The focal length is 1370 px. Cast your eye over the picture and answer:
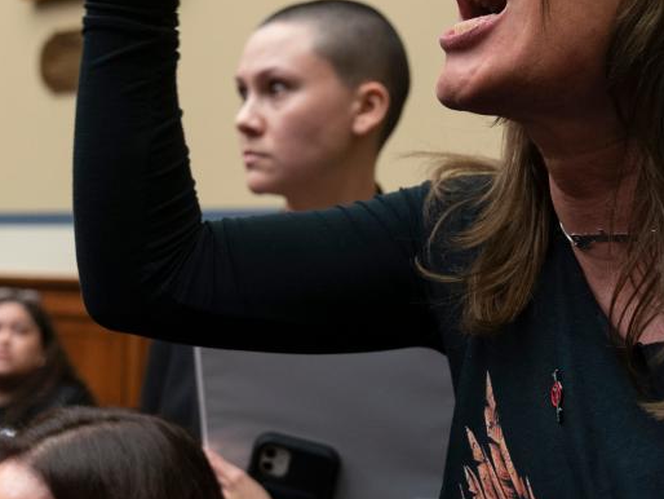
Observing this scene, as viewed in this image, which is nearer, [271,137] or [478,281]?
[478,281]

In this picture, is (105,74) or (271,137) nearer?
(105,74)

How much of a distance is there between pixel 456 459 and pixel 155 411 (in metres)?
1.04

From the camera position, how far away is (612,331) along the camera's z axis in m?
1.02

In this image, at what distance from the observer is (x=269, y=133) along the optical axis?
209 centimetres

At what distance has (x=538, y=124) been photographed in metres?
1.07

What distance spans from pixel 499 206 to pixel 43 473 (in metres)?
0.70

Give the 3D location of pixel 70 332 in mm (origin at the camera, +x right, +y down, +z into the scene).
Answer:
(-1242, 394, 6527)

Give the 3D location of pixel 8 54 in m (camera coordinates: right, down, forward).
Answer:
(-1.64, -0.99, 6.90)

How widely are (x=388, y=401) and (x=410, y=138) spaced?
3.60 meters

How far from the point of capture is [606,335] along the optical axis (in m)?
1.03

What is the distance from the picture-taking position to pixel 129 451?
62.3 inches

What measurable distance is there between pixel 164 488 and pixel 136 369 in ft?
15.2

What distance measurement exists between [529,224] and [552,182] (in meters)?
0.04

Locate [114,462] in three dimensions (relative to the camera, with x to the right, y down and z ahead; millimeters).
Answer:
(-248, 242, 1577)

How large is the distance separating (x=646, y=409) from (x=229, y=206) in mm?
4938

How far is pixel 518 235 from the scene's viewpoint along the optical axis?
1.13 meters

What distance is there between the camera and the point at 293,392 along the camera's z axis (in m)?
1.74

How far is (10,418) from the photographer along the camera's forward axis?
14.8 ft

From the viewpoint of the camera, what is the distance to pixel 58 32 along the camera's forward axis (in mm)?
6667
